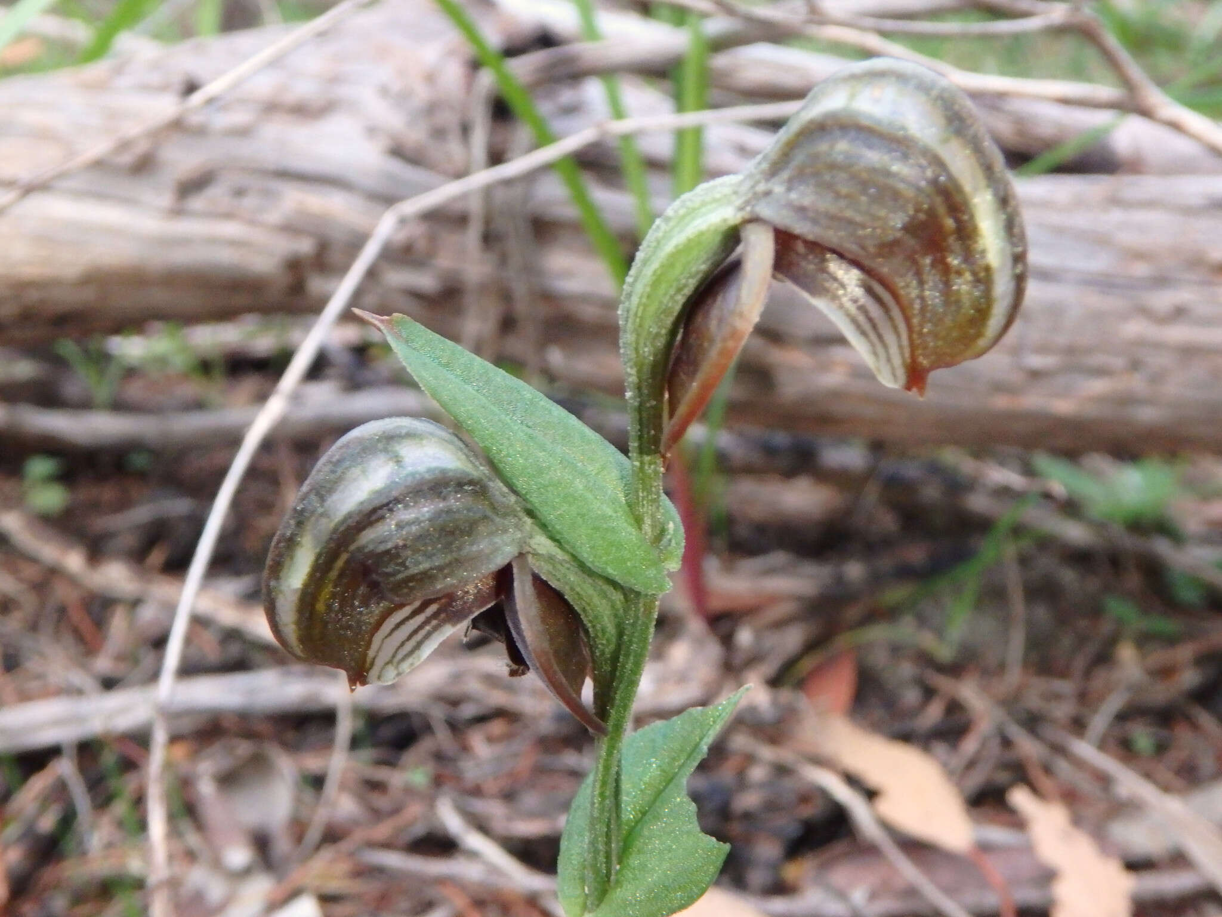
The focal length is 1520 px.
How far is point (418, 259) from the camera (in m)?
0.17
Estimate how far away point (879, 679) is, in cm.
18.4
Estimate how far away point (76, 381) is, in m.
0.22
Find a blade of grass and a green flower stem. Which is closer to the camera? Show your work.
Blade of grass: at (690, 103), depth ≈ 16.5 cm
Green flower stem: at (613, 752), depth ≈ 10.5 cm
Compare the depths: 10.5 < 16.5
Closer: green flower stem
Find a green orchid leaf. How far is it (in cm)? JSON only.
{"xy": [539, 457], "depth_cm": 9.8}
